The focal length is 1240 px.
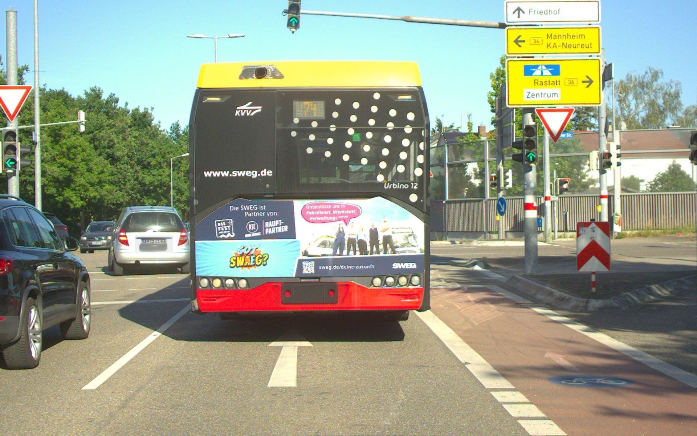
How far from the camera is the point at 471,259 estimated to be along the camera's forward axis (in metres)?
31.8

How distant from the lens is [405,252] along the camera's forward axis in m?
12.8

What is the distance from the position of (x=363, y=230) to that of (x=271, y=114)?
151cm

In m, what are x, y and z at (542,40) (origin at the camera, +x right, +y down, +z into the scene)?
(4.11, -3.60, 26.02)

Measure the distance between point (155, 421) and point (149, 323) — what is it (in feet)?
25.1

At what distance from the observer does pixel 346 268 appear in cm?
1277

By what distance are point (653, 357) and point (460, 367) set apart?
7.22ft

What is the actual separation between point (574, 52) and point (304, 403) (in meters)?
17.9

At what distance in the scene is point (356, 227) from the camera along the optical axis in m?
12.8

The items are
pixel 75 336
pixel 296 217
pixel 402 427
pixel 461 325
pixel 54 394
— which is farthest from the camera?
pixel 461 325

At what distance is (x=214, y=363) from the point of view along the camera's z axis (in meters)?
11.9

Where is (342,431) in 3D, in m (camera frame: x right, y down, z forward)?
(-0.03, 1.47, 8.48)

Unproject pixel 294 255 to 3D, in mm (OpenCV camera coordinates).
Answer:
(-525, 422, 12736)

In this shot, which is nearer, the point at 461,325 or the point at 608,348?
the point at 608,348

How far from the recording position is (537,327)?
15684mm

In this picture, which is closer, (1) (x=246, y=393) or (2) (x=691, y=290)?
(1) (x=246, y=393)

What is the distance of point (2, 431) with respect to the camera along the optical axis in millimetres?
8570

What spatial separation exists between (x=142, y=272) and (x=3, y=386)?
60.2ft

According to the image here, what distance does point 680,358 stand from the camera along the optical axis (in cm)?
1263

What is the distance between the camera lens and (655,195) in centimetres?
6057

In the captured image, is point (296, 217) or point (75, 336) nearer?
point (296, 217)

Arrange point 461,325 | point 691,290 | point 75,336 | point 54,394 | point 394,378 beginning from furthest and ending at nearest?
point 691,290, point 461,325, point 75,336, point 394,378, point 54,394

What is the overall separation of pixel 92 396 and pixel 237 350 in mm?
3223
